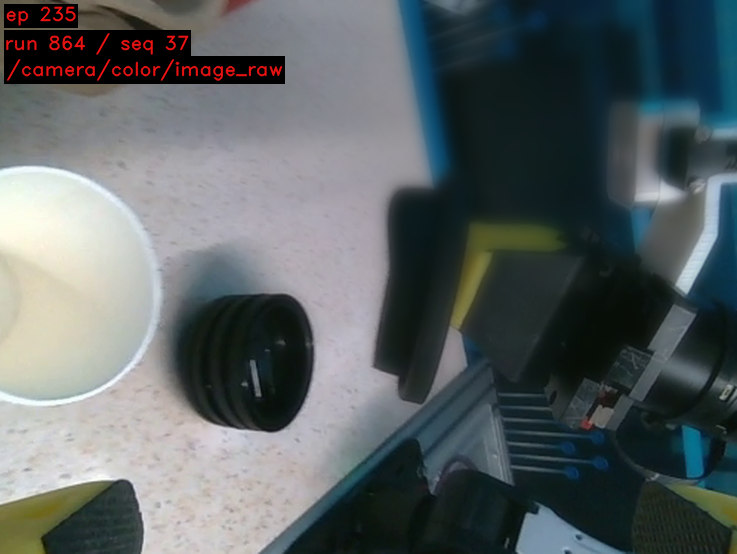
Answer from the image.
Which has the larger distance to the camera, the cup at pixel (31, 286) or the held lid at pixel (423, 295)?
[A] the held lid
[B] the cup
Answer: B
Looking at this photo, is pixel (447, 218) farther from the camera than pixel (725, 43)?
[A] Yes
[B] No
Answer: B
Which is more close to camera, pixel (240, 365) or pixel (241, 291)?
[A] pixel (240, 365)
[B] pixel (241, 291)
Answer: A
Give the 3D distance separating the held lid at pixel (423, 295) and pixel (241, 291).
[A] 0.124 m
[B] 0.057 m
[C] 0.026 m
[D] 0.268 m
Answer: D
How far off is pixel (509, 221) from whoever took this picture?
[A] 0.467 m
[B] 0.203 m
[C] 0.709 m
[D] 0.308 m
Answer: C
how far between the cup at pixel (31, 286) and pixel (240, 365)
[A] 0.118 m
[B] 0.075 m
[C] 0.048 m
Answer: A
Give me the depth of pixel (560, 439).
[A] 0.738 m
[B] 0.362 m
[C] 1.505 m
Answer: A
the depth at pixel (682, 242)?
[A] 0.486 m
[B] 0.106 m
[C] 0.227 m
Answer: C
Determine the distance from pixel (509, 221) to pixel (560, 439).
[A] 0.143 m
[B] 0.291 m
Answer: B
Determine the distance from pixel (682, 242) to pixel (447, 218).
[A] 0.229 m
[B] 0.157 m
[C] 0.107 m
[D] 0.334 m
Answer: C
